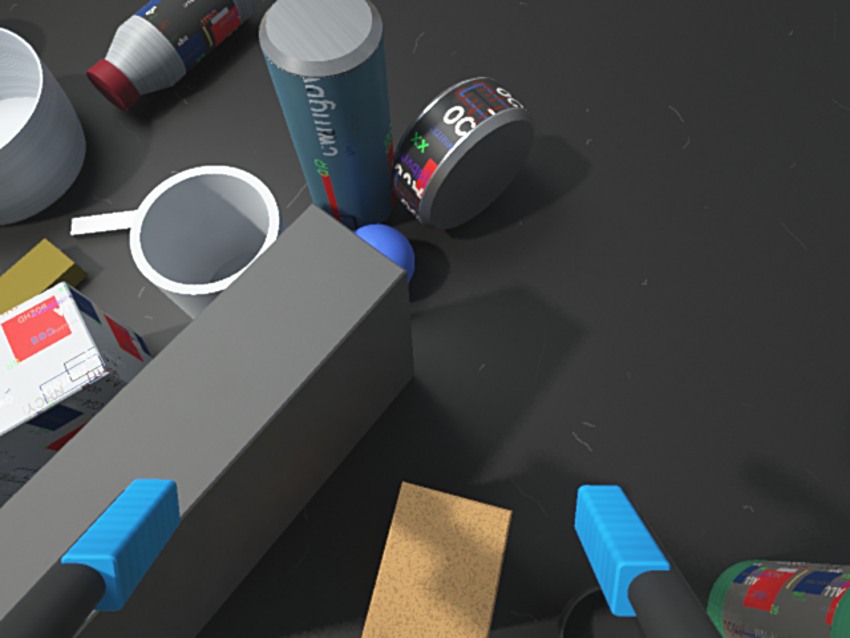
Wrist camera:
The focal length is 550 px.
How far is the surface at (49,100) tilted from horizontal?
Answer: 89 deg
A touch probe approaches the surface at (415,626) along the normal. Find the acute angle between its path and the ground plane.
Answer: 90 deg
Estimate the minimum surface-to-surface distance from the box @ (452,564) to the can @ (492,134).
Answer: 14.7 cm
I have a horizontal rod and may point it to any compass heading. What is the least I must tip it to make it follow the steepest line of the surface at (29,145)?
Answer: 89 deg
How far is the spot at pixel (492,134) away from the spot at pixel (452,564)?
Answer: 20.2 cm
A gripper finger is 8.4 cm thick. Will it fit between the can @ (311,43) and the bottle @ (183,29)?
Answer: Yes
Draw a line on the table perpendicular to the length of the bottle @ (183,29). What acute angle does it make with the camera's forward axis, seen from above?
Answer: 55 deg
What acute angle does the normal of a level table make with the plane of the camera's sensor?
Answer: 69 deg
